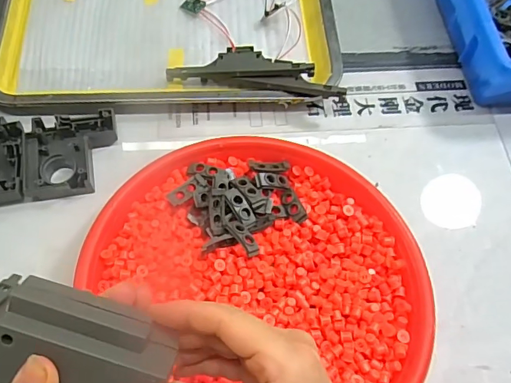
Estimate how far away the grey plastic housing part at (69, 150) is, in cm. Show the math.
Edges: (23, 140), (117, 140)
Physical size ≈ 8.5 cm
Apparent size = 117 − 23 = 94 px
Focal length ≈ 440 px
Distance = focal length × physical size ÷ apparent size = 440 × 8.5 ÷ 94 = 39.8 cm
